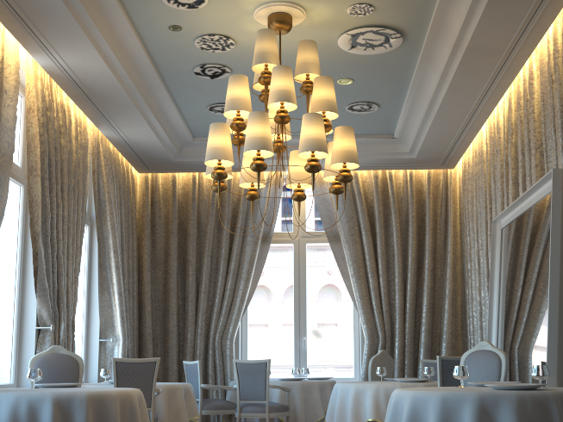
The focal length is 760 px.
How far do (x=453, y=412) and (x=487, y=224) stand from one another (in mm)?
5457

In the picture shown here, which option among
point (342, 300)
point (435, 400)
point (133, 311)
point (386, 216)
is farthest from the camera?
point (342, 300)

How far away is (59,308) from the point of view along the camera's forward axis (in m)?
8.35

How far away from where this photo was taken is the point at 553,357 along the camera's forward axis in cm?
601

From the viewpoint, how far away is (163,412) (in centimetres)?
816

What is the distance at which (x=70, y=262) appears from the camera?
8637 millimetres

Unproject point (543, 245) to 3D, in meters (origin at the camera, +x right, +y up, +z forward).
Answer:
(2.32, -0.30, 6.71)

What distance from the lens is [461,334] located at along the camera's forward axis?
38.1 feet

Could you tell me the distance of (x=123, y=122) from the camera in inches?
382

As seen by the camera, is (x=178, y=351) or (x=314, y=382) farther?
(x=178, y=351)

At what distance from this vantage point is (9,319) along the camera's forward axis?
821cm

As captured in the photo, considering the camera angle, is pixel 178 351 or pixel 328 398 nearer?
pixel 328 398

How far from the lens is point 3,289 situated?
8.28 metres

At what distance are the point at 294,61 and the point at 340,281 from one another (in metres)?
10.7

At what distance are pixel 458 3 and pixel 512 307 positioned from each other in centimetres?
301

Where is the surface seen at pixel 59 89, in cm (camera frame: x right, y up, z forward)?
(-253, 138, 882)

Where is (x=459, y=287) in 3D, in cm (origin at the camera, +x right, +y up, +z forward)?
(277, -118, 1175)

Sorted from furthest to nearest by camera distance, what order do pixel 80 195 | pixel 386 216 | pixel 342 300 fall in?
1. pixel 342 300
2. pixel 386 216
3. pixel 80 195

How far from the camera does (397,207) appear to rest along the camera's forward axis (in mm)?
11855

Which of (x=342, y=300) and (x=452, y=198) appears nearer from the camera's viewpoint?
(x=452, y=198)

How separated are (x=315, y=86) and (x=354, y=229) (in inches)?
201

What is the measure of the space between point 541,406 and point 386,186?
7368 mm

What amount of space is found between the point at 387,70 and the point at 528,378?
3.78 metres
